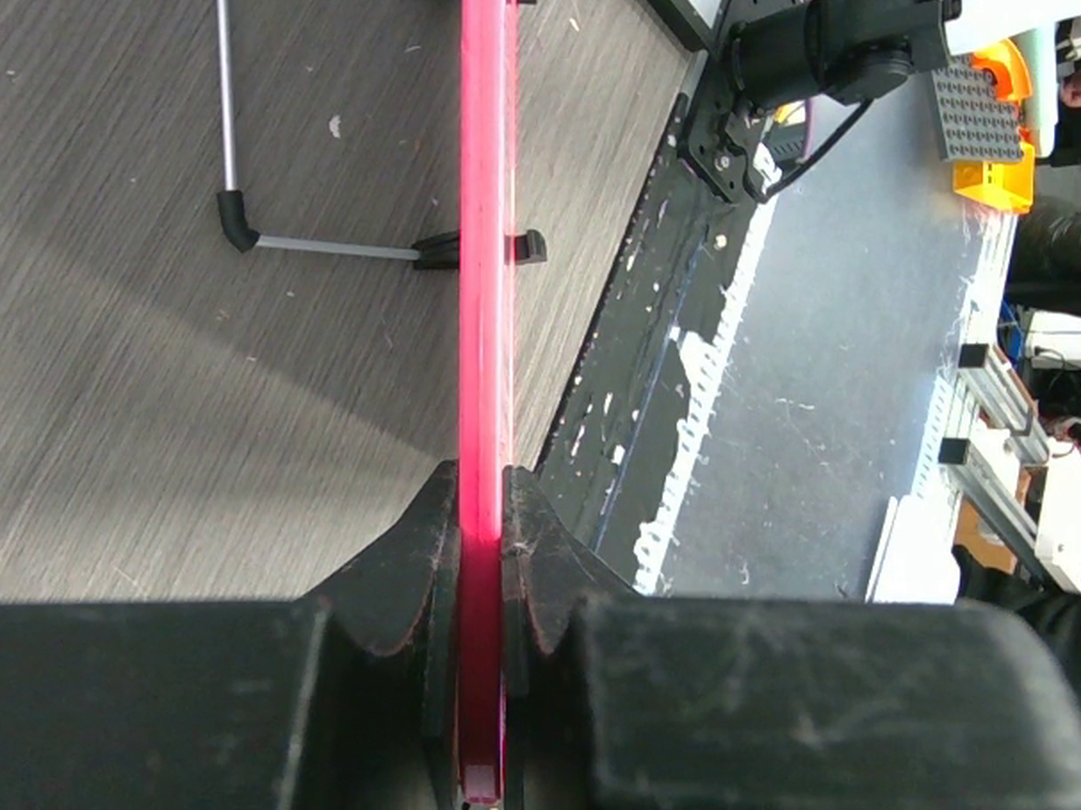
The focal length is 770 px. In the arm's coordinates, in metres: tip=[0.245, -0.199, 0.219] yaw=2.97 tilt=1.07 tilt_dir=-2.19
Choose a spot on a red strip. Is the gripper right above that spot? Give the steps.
Red strip: pixel (485, 276)
Going straight down, the gripper lands at: (169, 448)
Offset right in the picture ≈ -0.027 m, ignoring height (the point only appears right of the landing spot because of the viewpoint)
Offset up in the picture ≈ 0.031 m
Picture right, in the arm's axes = (cos(yaw), sin(yaw)) = (cos(2.97), sin(2.97)) = (-0.985, 0.171)
Picture up, in the arm's axes = (-sin(yaw), cos(yaw)) = (-0.171, -0.985)
Move = offset right × picture right + offset up × picture up = -0.027 × (-0.985, 0.171) + 0.031 × (-0.171, -0.985) = (0.021, -0.035) m
Target = tip + move = (0.245, -0.199) + (0.021, -0.035) = (0.266, -0.234) m
Length of the move = √(0.021² + (-0.035)²) = 0.041 m
Lined up (within 0.02 m)? 0.041 ≥ 0.02, so no
